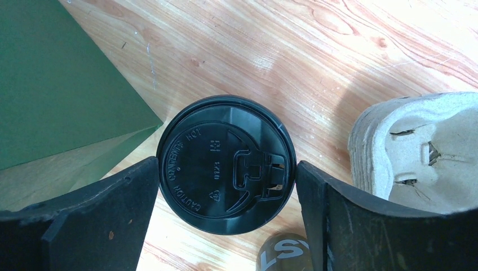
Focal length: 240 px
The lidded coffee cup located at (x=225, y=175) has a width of 3 in.
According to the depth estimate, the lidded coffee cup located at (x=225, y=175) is 6 in from the camera.
